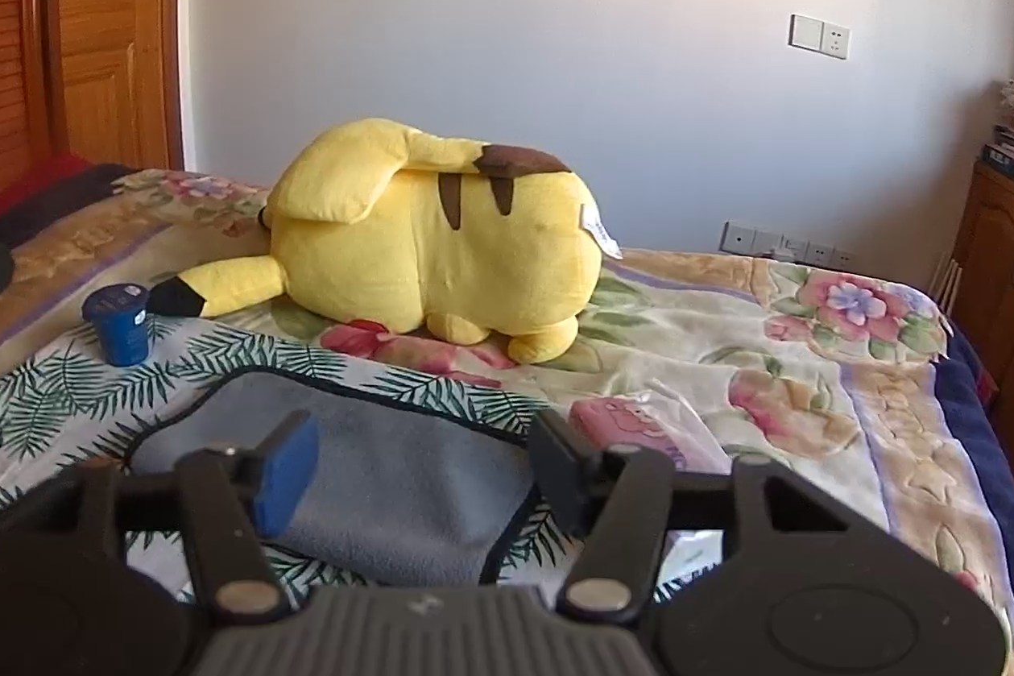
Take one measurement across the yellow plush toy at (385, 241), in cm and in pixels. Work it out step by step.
Actual span ≈ 21.4 cm
Endpoints: (375, 320), (402, 125)
Apparent span = √((402 − 375)² + (320 − 125)²) = 197 px
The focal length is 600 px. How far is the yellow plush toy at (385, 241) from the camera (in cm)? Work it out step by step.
Distance = focal length × actual span / apparent span = 600 × 21.4 / 197 = 65.2 cm
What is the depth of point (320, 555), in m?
0.352
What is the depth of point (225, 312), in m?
0.631
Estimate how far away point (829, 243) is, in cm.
136.2
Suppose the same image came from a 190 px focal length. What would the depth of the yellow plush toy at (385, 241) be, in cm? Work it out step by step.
Distance = focal length × actual span / apparent span = 190 × 21.4 / 197 = 20.6 cm
